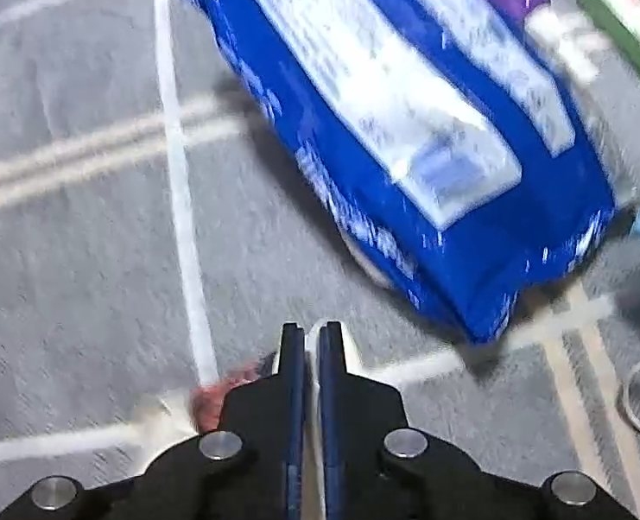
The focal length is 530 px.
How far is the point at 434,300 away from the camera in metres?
0.16

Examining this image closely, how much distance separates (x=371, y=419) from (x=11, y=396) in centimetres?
16.3

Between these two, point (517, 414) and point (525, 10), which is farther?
point (525, 10)

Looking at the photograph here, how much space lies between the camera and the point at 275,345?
0.589ft

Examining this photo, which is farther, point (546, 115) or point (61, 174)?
point (61, 174)

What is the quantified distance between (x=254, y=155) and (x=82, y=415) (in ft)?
0.40

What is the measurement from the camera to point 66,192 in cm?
20.9

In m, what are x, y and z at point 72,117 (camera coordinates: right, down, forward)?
(-0.116, -0.065, 0.223)

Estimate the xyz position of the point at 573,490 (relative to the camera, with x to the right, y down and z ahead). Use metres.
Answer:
(0.036, 0.033, 0.064)

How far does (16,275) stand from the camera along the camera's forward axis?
0.650 ft

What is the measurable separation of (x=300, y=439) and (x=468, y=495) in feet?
0.10

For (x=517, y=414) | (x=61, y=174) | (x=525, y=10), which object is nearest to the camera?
(x=517, y=414)

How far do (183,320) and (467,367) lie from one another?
0.10m

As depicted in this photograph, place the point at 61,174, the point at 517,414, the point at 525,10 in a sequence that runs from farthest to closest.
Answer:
the point at 61,174 → the point at 525,10 → the point at 517,414

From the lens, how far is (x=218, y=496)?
0.231ft

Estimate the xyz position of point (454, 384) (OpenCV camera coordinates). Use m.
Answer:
(0.044, 0.042, 0.169)

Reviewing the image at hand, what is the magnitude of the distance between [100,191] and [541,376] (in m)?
0.18

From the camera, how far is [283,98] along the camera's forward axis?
169 millimetres

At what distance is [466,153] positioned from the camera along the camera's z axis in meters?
0.17

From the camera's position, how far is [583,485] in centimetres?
6.5

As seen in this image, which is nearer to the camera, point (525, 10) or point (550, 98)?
point (550, 98)

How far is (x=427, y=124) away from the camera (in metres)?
0.17
